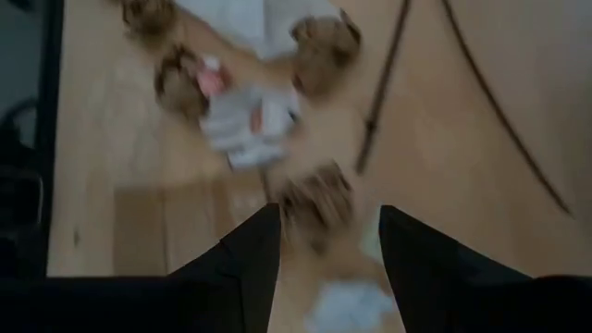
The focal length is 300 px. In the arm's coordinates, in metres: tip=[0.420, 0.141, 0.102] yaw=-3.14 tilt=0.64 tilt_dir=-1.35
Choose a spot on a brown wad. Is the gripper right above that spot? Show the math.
Brown wad: pixel (314, 198)
Spot straight below the gripper: (338, 232)
Gap right in the picture: about -0.014 m
Gap up in the picture: about 0.022 m
Picture right, in the arm's axes = (cos(yaw), sin(yaw)) = (cos(-3.14), sin(-3.14)) = (-1.000, -0.002)
Picture up, in the arm's axes = (-sin(yaw), cos(yaw)) = (0.002, -1.000)
Move = gap right * picture right + gap up * picture up = -0.014 * (-1.000, -0.002) + 0.022 * (0.002, -1.000) = (0.014, -0.022) m
Target = tip + move = (0.420, 0.141) + (0.014, -0.022) = (0.434, 0.119) m
Length of the move = sqrt(0.014^2 + (-0.022)^2) = 0.026 m
Lined up (within 0.02 m)? 0.026 >= 0.02, so no
